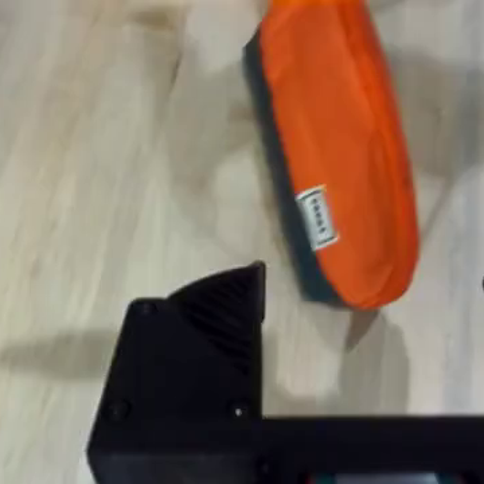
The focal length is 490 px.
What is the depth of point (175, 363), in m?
0.140
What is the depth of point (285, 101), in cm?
33.0
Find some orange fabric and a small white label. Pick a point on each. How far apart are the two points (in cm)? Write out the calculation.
Orange fabric: pixel (321, 54), depth ≈ 30.3 cm
Small white label: pixel (309, 199), depth ≈ 31.4 cm
Difference in the image plane ≈ 8.9 cm
Depth difference = 31.4 − 30.3 = 1.1 cm
Distance = √(difference in the image plane² + depth difference²) = √(8.9² + 1.1²) = 9.0 cm
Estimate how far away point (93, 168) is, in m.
0.339
